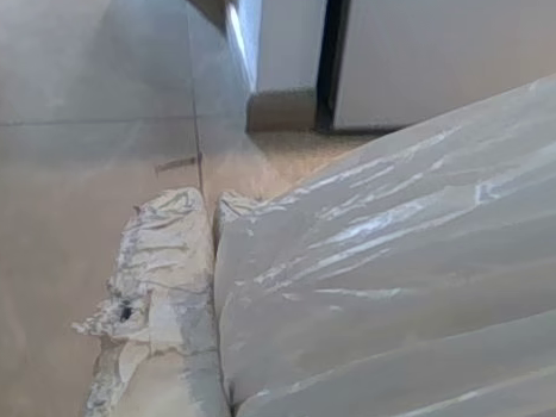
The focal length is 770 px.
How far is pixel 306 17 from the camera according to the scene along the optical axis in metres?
1.193

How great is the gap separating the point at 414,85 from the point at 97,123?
1.684ft

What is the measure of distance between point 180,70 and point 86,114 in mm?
215

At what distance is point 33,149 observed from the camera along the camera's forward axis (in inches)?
48.21

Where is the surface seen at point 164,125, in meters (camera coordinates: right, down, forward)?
(-0.195, -0.139, 1.296)

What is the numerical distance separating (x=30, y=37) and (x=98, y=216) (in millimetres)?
575

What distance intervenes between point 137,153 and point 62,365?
1.442ft

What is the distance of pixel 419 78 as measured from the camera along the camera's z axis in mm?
1241

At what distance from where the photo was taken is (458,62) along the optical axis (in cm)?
123.3

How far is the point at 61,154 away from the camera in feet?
3.997

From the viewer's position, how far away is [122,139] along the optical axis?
1.258 m

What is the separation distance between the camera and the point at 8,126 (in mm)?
1268

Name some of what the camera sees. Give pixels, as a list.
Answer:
- trash bag (520, 305)

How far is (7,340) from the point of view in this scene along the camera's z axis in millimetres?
917

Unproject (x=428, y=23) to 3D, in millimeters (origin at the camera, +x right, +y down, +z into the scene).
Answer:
(206, -264, 1182)
